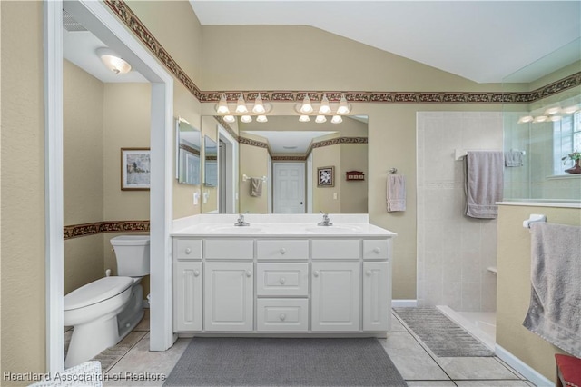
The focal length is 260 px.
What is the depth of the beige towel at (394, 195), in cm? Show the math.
Opposite edges: (395, 173), (395, 212)
Physical span ≈ 39.2 cm
Span in the image = 212 − 173 = 39 px
Distance from the camera = focal length × physical span ÷ span in the image = 260 × 39.2 ÷ 39 = 261.3 cm
